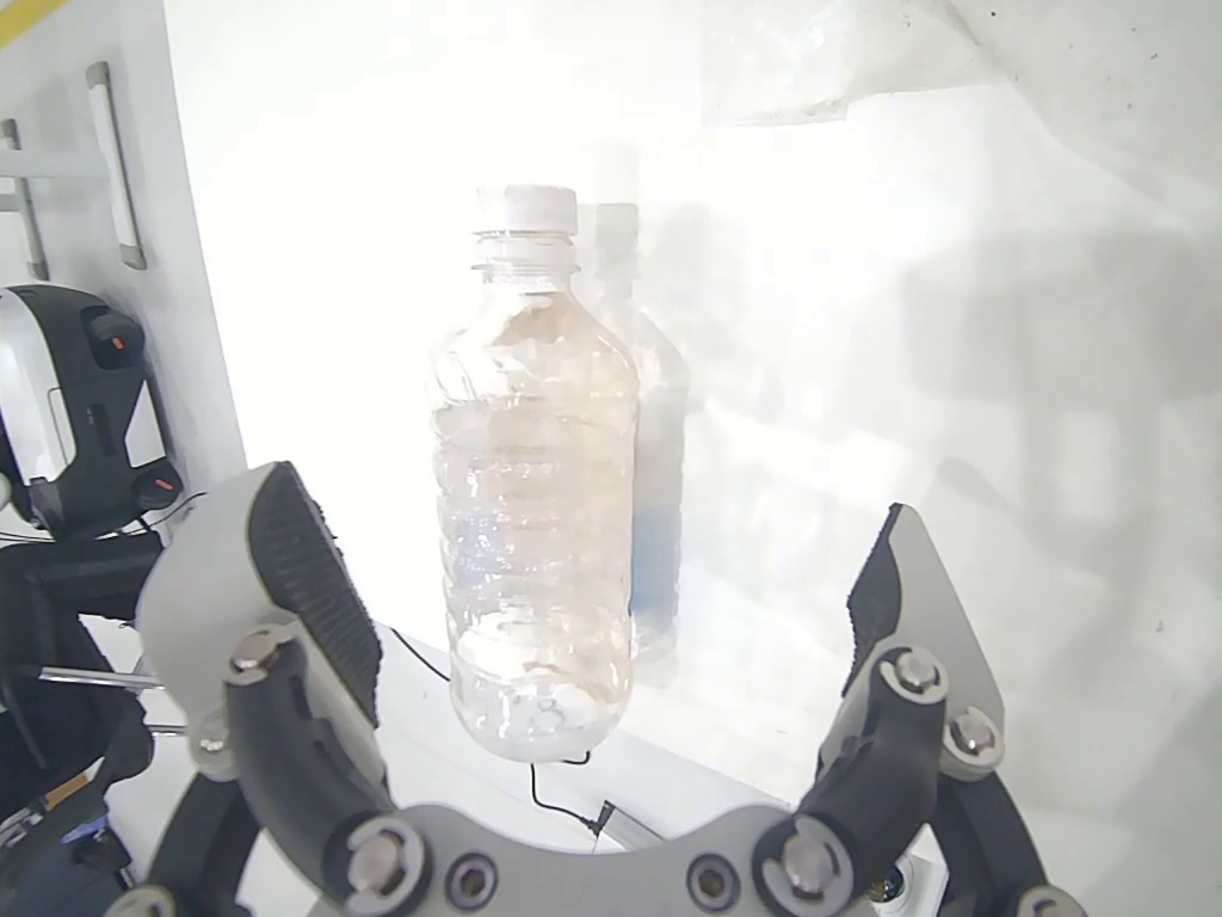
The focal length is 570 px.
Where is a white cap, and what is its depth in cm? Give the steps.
Location: (511, 210)
Opposite edges: (479, 207), (576, 211)
Size in the image = √((576 − 479)² + (211 − 207)²) = 97 px
Physical size ≈ 2.6 cm
Depth = focal length × physical size ÷ size in the image = 570 × 2.6 ÷ 97 = 15.3 cm
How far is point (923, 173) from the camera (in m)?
0.14
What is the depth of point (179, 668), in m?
0.08
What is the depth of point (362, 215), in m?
0.23
